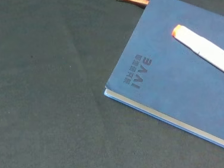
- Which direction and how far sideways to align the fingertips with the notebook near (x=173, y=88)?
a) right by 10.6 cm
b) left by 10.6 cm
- a)
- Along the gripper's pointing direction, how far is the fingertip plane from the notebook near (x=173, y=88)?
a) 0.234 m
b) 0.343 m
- a)
